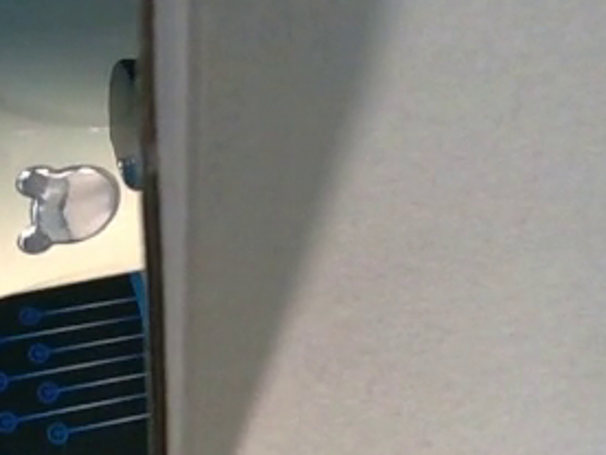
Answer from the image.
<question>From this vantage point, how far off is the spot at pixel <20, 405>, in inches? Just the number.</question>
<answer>26.5</answer>
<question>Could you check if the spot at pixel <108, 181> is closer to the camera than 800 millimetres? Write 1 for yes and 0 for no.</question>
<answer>1</answer>
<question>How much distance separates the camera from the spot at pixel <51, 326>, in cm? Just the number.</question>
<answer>72.0</answer>
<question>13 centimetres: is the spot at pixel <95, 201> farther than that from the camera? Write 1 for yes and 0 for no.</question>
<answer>1</answer>
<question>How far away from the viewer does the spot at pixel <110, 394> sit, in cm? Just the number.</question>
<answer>70.4</answer>
